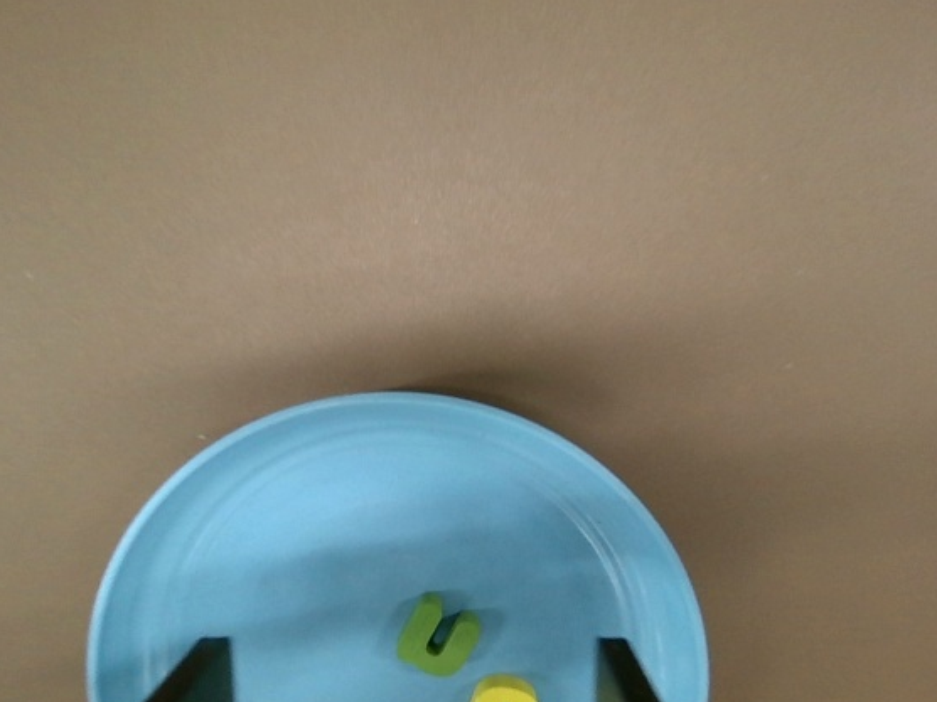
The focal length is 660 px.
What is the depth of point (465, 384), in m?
0.218
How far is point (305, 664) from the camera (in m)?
0.228
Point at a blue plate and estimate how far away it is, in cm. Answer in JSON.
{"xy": [300, 536], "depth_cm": 22.0}
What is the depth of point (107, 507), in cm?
22.3
